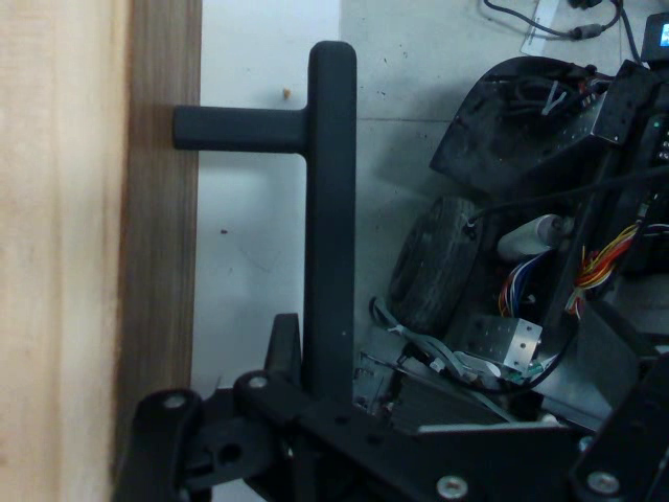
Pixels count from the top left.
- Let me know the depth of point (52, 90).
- It's 10.4 cm away.
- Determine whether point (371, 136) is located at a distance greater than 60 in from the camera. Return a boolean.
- false
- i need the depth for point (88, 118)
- About 10.6 cm.
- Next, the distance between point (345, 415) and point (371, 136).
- Best guess: 67.8 cm.
